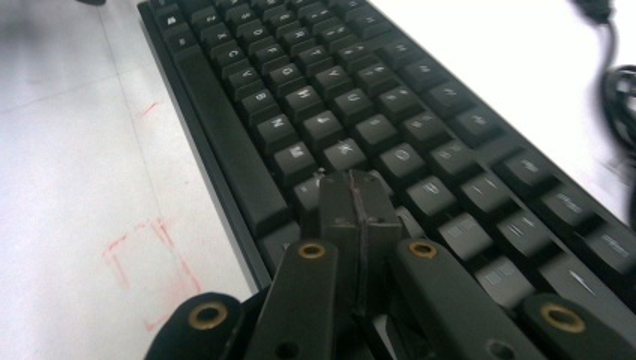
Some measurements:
(1) What's the depth of the point at [405, 203] in this frame? Reply in plain English.
Solution: The point at [405, 203] sits about 5.0 inches away.
(2) how far away is the point at [126, 230] from the camera in this shot
Reply in plain English.
Solution: I'd estimate 5.7 inches.
(3) Quick one: depth of the point at [294, 216]? Reply in plain English.
Solution: Roughly 5.1 inches from the viewpoint.
(4) From where this photo was taken, how far away is the point at [254, 290]? Reply in plain English.
Solution: Somewhere near 5.1 inches.
(5) Is it the point at [513, 221] or the point at [402, 104] that's farther from the camera? Reply in plain English.
Solution: Farther: the point at [402, 104]
